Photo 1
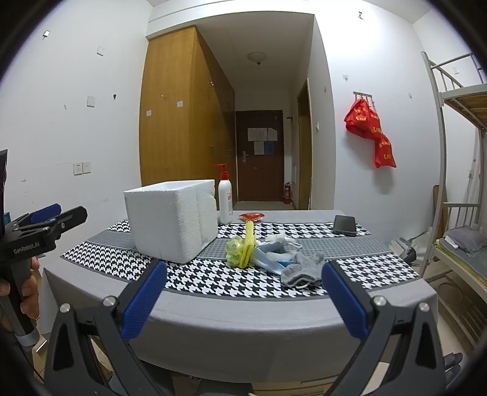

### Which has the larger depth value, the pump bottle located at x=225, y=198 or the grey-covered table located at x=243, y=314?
the pump bottle

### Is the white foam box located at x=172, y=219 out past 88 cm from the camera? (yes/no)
no

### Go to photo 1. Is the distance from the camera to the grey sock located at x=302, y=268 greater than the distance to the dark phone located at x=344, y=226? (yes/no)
no

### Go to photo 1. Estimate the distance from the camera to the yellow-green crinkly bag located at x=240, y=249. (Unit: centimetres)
37.6 cm

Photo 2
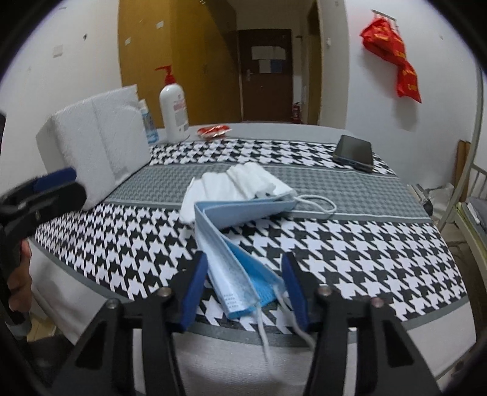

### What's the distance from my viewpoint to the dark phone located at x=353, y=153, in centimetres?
29.7 cm

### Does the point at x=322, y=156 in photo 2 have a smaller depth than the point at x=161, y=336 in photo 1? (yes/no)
no

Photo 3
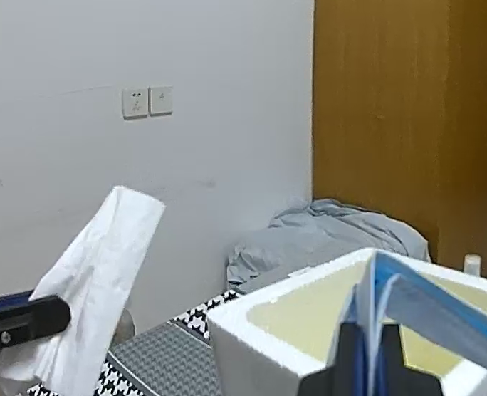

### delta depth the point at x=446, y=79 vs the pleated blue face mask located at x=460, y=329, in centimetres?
119.4 cm

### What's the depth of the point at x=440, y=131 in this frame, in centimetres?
137.8 cm

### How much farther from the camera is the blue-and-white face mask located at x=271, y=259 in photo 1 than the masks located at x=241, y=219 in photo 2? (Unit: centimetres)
17.1 cm

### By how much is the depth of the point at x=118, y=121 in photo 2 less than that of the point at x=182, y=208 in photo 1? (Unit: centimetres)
12.3 cm

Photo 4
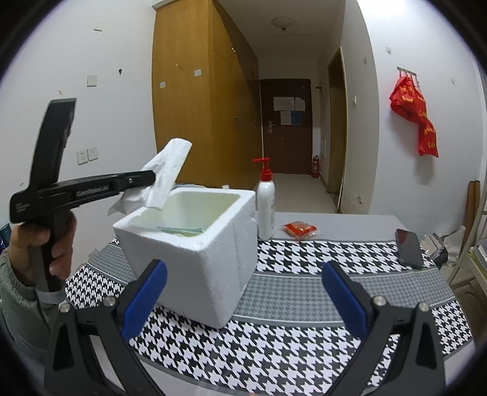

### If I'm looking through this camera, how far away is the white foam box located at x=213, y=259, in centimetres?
19.5 cm

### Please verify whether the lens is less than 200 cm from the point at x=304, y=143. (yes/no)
no

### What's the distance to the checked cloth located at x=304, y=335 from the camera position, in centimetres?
22.2 cm

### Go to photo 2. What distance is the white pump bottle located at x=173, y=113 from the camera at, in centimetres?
36.9 cm

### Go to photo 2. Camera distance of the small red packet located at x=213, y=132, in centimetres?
39.6 cm

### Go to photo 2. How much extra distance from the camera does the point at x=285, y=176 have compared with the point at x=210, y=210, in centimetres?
11.8 cm

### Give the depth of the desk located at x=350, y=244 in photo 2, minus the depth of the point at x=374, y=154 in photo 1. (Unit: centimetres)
-114.2 cm

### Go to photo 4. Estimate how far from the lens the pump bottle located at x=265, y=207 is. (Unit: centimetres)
43.0 cm

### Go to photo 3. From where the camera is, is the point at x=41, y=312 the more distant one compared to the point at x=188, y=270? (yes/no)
no

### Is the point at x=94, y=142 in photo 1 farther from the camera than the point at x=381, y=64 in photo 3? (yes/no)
no

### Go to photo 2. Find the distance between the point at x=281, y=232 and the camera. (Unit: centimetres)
17.4 cm

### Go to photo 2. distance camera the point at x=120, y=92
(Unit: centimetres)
21.8 cm

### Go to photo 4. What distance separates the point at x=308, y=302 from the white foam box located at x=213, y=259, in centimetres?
20.0 cm

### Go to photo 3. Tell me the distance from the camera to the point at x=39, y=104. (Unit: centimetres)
106.2 cm

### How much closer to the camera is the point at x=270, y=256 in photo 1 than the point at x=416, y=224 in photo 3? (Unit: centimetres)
119.0 cm

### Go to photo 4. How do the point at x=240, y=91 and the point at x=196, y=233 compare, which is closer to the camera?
the point at x=196, y=233

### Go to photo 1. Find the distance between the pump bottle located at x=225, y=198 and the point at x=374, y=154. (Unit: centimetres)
145.2 cm

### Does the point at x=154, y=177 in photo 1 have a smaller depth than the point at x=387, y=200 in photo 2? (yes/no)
no

